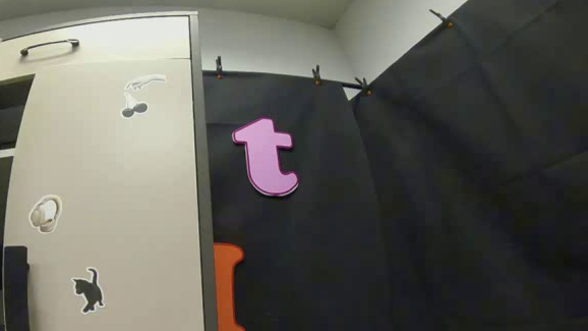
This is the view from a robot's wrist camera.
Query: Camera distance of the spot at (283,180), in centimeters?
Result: 97.3 centimeters
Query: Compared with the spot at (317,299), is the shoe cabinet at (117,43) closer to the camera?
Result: yes
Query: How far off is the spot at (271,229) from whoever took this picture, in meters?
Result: 0.899 meters
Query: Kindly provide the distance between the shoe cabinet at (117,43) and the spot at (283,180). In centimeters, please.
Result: 64.2 centimeters
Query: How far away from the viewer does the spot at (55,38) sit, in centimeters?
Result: 43.9 centimeters
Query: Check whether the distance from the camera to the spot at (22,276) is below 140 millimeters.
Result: no
